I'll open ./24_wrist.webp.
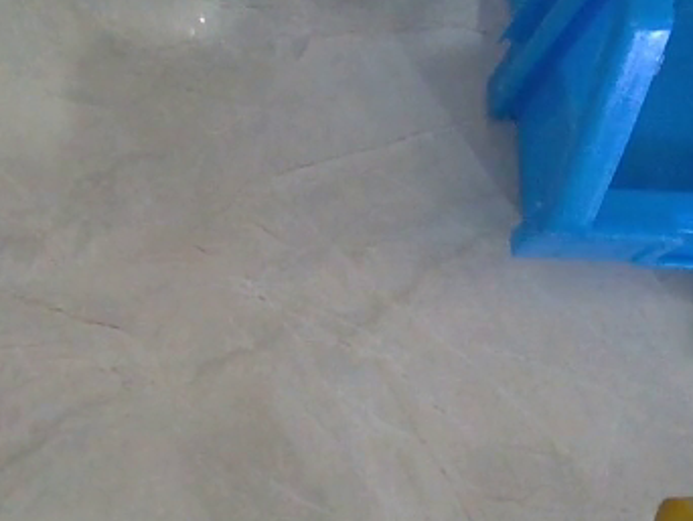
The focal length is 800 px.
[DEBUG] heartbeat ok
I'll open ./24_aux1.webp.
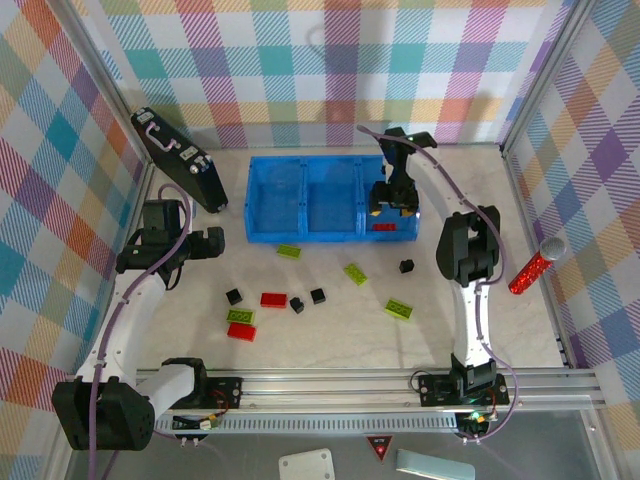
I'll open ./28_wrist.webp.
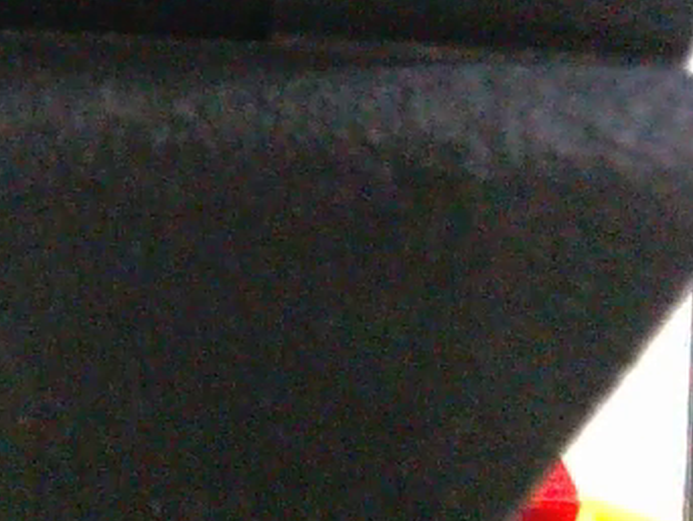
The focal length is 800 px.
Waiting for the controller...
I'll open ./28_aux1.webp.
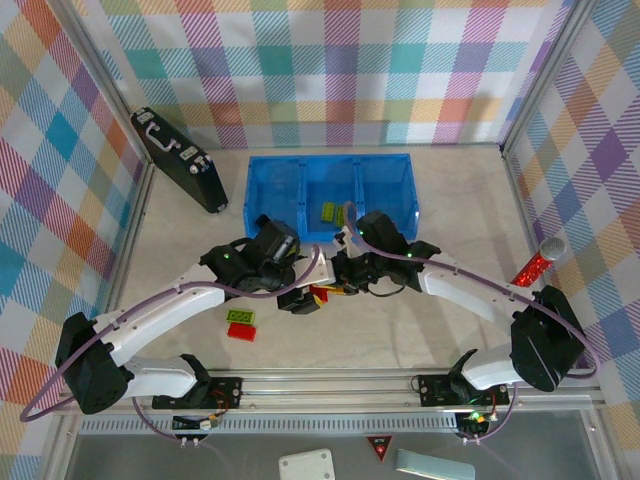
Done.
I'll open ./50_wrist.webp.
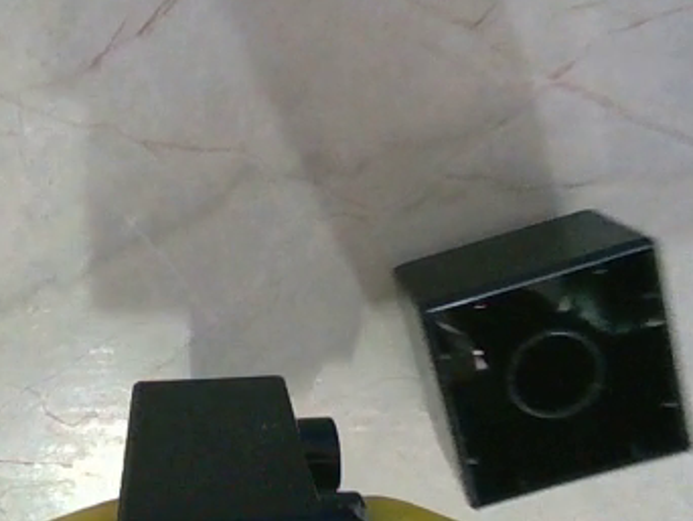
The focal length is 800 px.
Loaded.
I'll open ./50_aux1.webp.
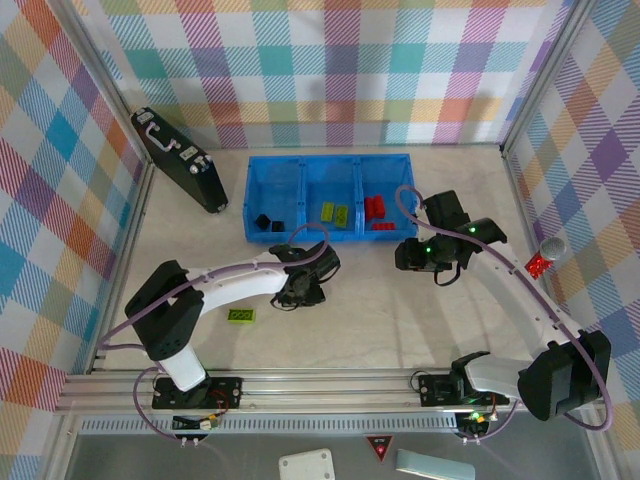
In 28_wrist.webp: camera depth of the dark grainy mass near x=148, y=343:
34 millimeters.
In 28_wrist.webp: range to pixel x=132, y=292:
33 millimeters.
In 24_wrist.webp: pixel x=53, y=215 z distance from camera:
276 millimeters.
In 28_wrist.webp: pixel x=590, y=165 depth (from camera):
33 millimeters.
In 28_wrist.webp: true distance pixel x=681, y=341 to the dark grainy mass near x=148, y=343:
266 millimeters.
